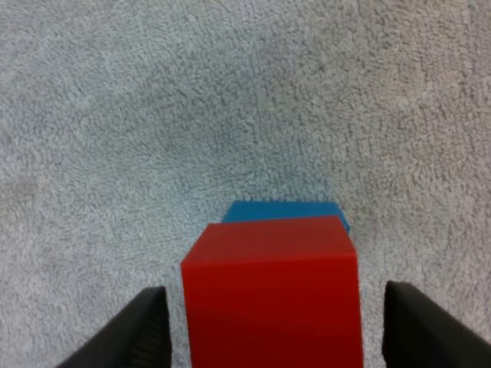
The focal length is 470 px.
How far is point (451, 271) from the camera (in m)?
0.19
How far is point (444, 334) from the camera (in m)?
0.09
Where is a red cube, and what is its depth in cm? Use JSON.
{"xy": [271, 295], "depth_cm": 9.9}
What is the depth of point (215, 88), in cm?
17.3
